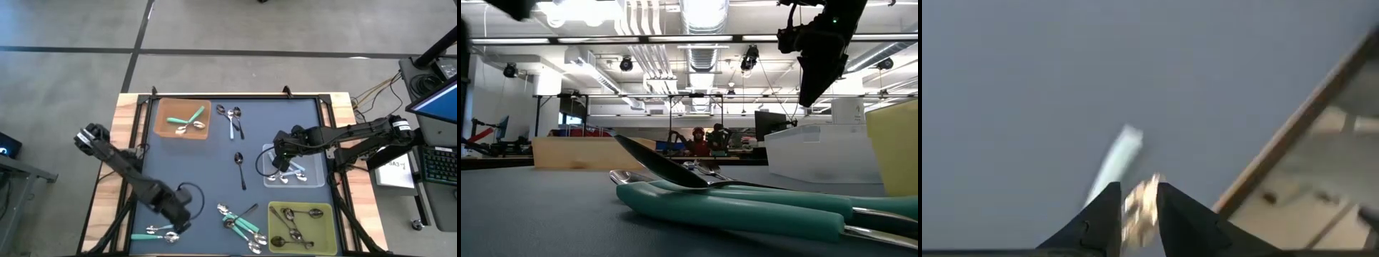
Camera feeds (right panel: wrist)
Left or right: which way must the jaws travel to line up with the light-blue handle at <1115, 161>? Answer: left
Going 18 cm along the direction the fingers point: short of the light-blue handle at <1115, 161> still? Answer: no
